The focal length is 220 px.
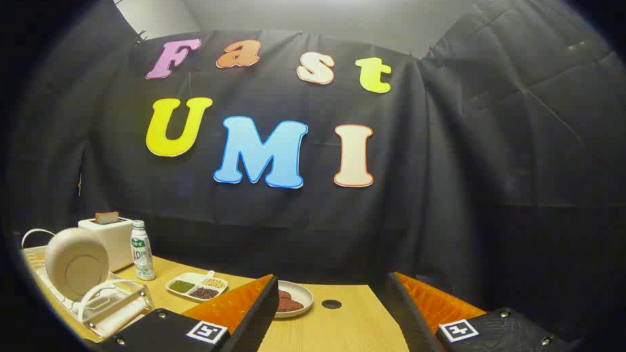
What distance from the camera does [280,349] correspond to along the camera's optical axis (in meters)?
0.266

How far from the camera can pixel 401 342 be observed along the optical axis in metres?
0.265

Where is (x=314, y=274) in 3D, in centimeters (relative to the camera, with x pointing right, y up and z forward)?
(-0.1, -44.2, 79.6)

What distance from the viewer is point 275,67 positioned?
935 millimetres

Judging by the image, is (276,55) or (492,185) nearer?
(492,185)

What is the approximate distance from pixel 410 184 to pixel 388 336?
71.7 centimetres

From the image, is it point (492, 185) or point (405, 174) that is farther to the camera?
point (405, 174)

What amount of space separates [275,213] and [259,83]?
65.2cm

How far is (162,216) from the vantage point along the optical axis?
0.739 metres

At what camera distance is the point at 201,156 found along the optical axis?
0.812m

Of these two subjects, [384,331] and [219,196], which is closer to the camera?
[384,331]

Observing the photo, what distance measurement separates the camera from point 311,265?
80.2 cm

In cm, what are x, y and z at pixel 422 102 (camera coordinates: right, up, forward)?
(53.8, 43.8, 97.4)

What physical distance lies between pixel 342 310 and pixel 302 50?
123.9 cm

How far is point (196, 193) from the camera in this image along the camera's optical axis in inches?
30.90

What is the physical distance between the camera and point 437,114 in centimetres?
88.2

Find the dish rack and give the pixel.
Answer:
(99, 310)

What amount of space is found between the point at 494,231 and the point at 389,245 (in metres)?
0.438
